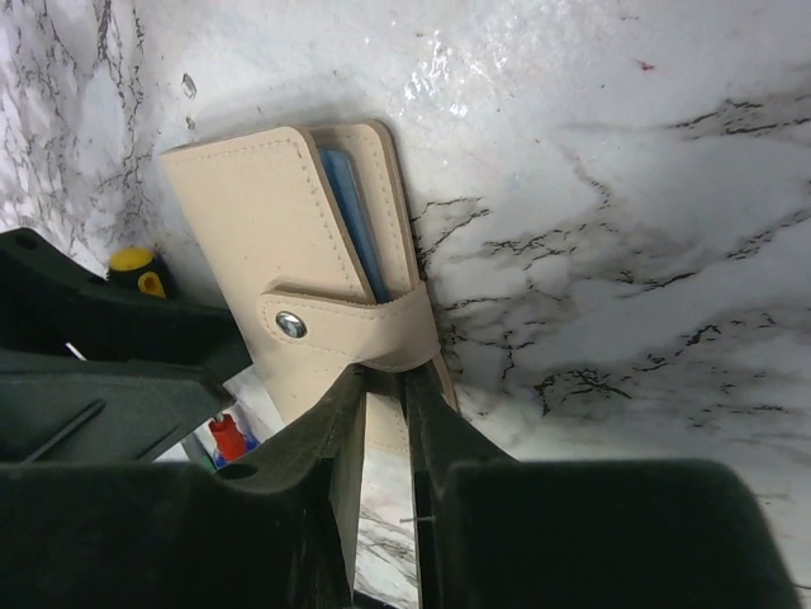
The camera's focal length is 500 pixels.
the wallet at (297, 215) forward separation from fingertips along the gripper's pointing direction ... 1.5 cm
